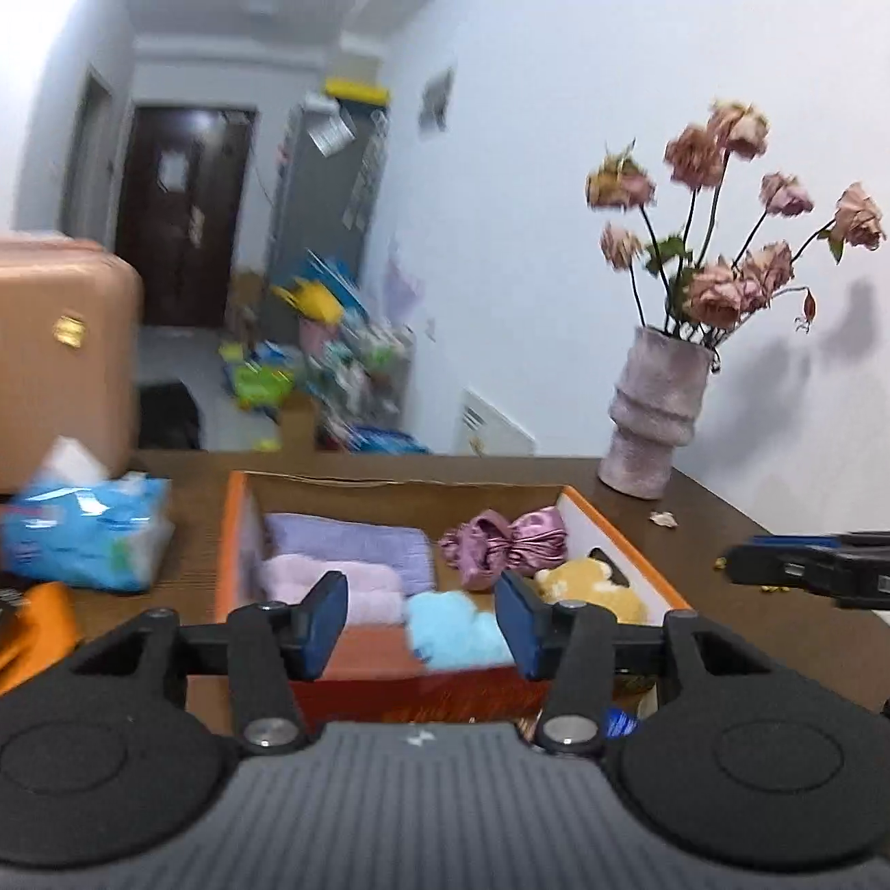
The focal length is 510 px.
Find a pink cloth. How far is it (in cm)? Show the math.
Location: (484, 545)
Opposite edges: (446, 562), (564, 526)
Size in the image = √((564 - 446)² + (562 - 526)²) = 123 px
Real size ≈ 11.5 cm
Depth = focal length × real size / size in the image = 510 × 11.5 / 123 = 47.7 cm
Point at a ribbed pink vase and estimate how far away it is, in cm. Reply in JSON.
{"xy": [663, 384], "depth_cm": 62.8}
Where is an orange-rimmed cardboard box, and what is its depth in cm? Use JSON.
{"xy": [374, 678], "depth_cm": 24.7}
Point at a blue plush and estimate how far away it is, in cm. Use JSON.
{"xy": [450, 634], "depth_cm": 31.3}
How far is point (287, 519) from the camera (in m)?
0.42
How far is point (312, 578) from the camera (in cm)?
34.3
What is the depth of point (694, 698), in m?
0.06
